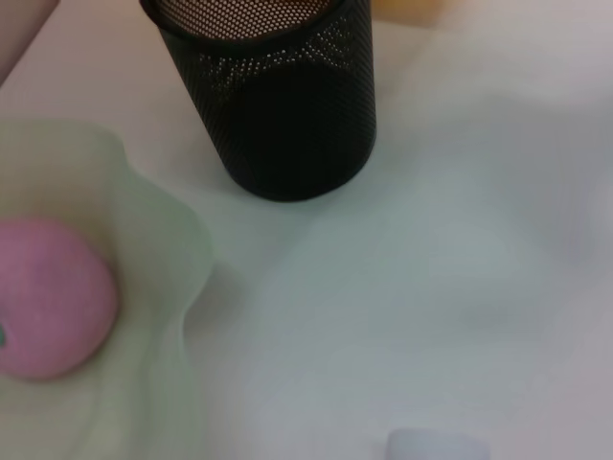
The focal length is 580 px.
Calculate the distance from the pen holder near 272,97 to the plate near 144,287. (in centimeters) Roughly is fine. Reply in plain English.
A straight line from the pen holder near 272,97 to the plate near 144,287 would be 10 centimeters long.
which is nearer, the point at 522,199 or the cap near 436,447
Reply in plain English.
Of the point at 522,199 and the cap near 436,447, the one in front from the camera's view is the cap near 436,447.
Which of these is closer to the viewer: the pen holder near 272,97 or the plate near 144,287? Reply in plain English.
Weighing the pen holder near 272,97 against the plate near 144,287 for camera distance, the nearer is the pen holder.
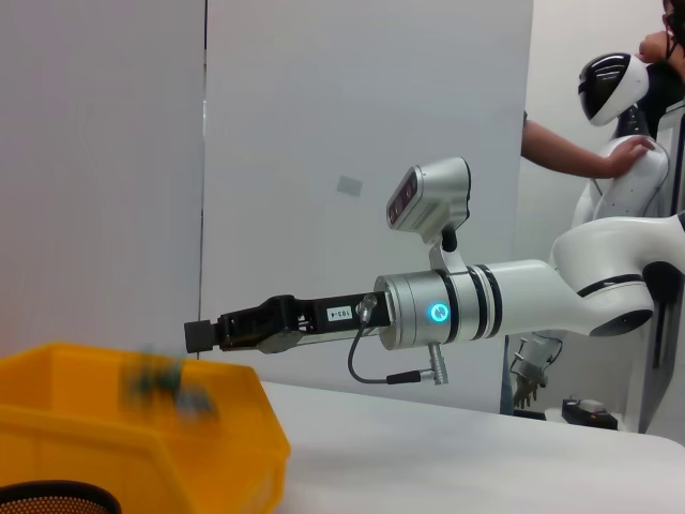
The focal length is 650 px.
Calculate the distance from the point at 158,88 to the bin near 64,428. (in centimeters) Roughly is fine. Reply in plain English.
A straight line from the point at 158,88 to the bin near 64,428 would be 45 centimeters long.
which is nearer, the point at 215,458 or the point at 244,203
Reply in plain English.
Of the point at 215,458 and the point at 244,203, the one in front from the camera's view is the point at 215,458.
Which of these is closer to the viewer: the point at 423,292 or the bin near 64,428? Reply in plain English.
Weighing the point at 423,292 against the bin near 64,428 for camera distance, the nearer is the bin near 64,428.
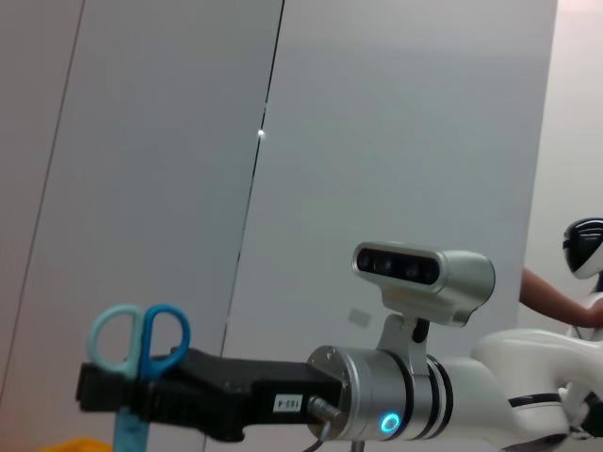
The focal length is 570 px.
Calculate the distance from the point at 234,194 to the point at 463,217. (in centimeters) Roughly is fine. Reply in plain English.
A straight line from the point at 234,194 to the point at 463,217 would be 32 centimeters long.
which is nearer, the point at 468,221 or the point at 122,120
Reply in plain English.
Of the point at 468,221 and the point at 122,120, the one in front from the camera's view is the point at 122,120.
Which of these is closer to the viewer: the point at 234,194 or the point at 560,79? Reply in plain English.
Weighing the point at 234,194 against the point at 560,79 for camera distance, the nearer is the point at 234,194.
